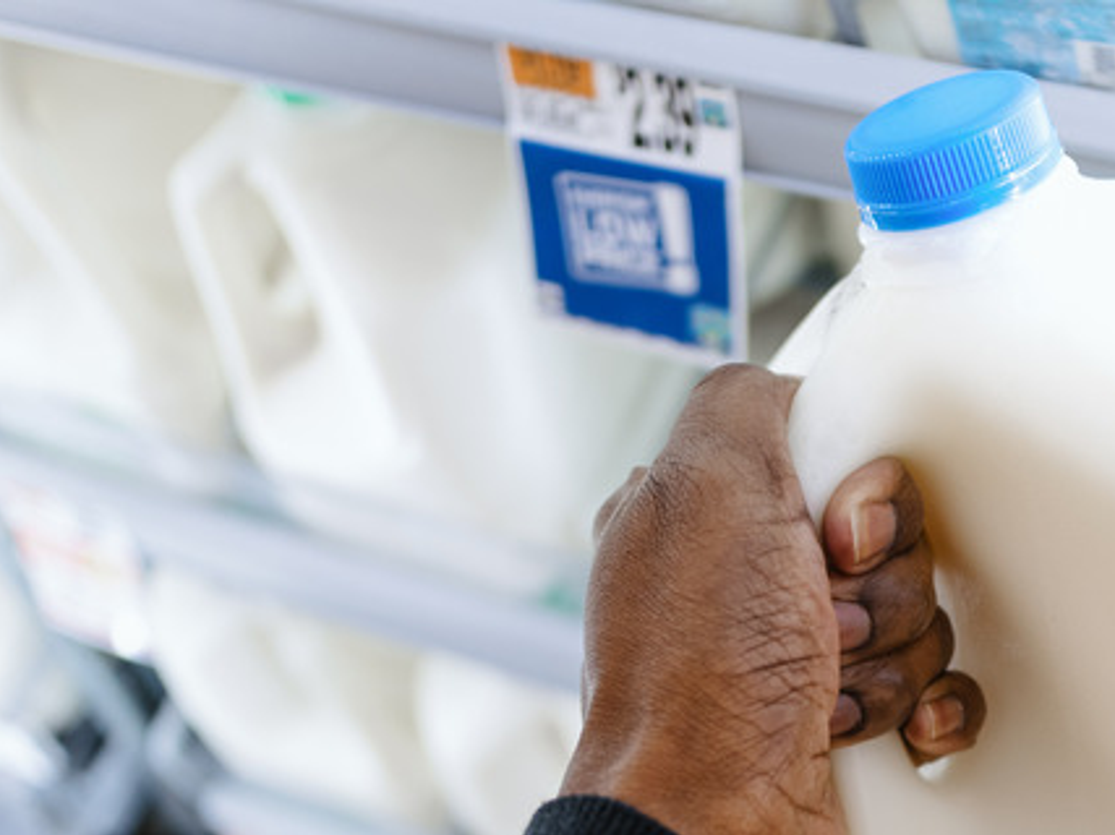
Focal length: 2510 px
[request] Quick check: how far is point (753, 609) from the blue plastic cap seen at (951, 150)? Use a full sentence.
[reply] The blue plastic cap seen at (951, 150) lies at a distance from point (753, 609) of about 11.1 cm.
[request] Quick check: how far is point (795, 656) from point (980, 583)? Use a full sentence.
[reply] The distance separating point (795, 656) and point (980, 583) is roughly 4.4 cm.
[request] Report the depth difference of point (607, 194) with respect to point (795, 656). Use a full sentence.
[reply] How much farther point (607, 194) is than point (795, 656) from the camera: 11.2 cm.
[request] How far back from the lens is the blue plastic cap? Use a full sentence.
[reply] In this image, the depth of the blue plastic cap is roughly 51.6 cm.
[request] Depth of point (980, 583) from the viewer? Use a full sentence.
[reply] The depth of point (980, 583) is 55.8 cm.
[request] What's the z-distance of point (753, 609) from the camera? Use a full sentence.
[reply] The image puts point (753, 609) at a depth of 55.5 cm.
